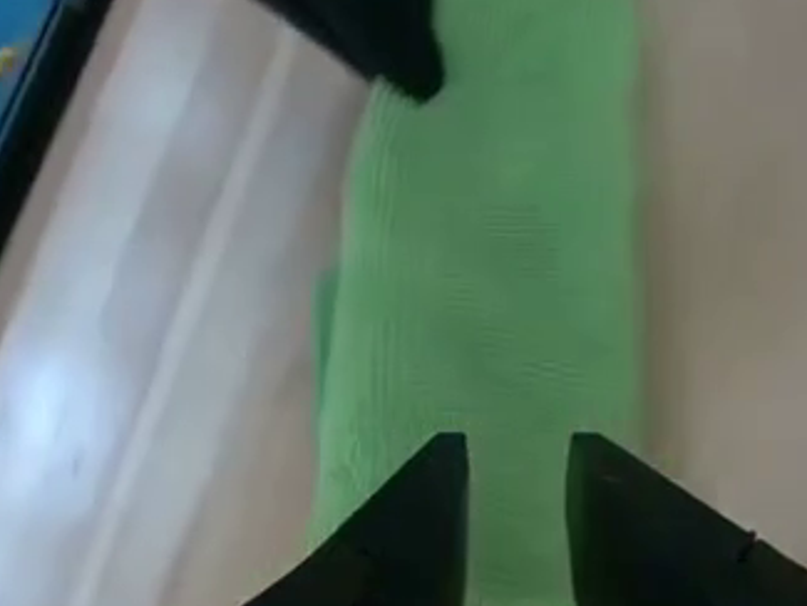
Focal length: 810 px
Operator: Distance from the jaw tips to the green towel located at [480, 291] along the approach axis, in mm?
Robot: About 81 mm along the axis.
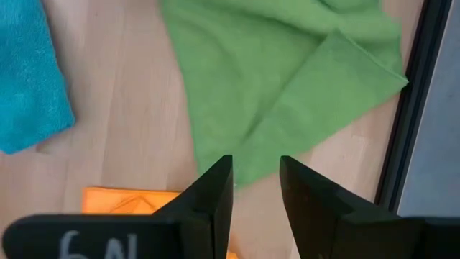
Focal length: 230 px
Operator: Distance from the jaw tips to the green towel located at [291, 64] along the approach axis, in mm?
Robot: About 215 mm along the axis.
